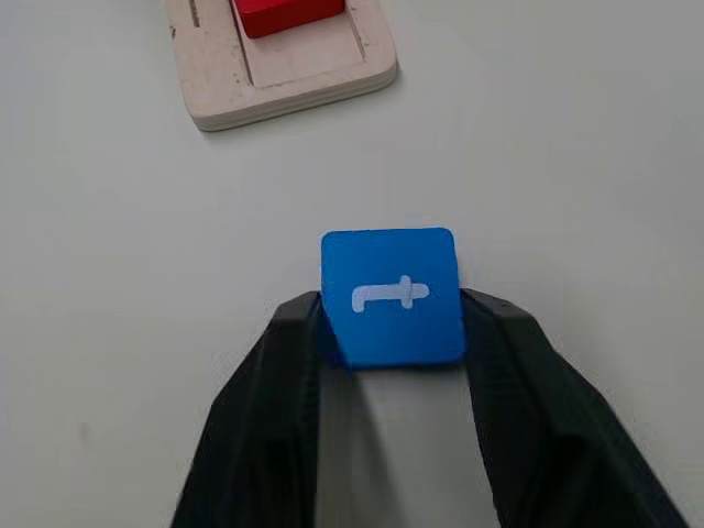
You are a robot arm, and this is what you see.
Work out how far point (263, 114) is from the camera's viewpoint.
About 11.7 centimeters.

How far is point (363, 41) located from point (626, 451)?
About 11.0 centimeters.

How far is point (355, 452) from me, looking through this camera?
About 9.4 centimeters.

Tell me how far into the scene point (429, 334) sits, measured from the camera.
About 8.9 centimeters.

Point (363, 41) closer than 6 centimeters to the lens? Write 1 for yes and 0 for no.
0

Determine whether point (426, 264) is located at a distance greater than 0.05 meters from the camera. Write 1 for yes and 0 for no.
1

